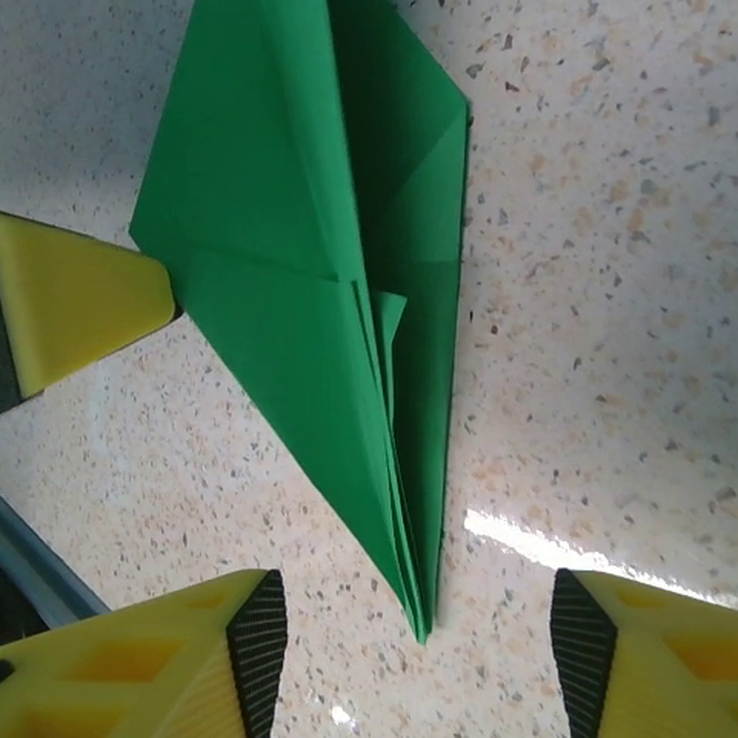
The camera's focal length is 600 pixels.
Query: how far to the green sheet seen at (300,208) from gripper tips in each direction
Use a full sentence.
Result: In the tool frame, the green sheet seen at (300,208) is offset from the fingertips by 0.029 metres left, 0.043 metres up and 0.086 metres forward.
